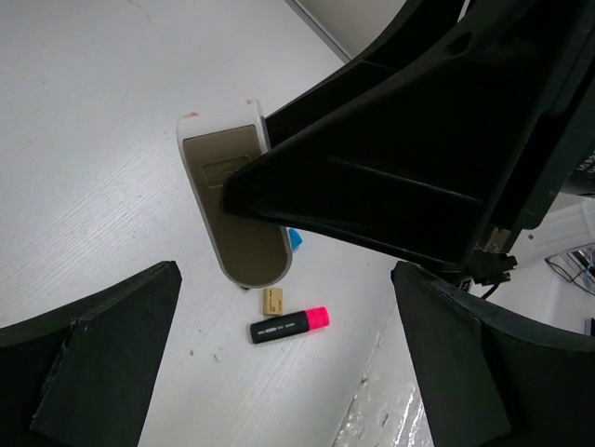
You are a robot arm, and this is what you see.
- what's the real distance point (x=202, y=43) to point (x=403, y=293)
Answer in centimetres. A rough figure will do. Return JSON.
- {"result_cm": 53}
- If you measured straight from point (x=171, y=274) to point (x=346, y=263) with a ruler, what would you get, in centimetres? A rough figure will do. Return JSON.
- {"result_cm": 41}
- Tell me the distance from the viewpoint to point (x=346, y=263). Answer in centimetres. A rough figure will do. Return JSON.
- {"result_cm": 54}
